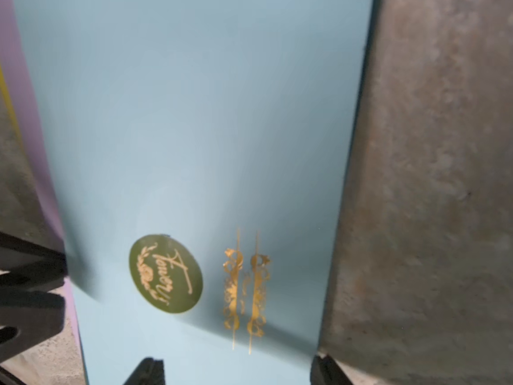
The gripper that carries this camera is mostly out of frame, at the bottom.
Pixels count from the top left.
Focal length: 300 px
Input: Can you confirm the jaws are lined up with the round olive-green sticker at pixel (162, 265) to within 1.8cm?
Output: No.
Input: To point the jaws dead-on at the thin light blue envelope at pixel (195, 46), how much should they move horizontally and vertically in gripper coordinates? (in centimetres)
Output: Left by 1.1cm, up by 8.7cm.
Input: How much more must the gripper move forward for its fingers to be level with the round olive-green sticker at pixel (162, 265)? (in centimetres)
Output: 3.1cm.
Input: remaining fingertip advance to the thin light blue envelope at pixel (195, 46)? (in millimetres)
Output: 30mm.
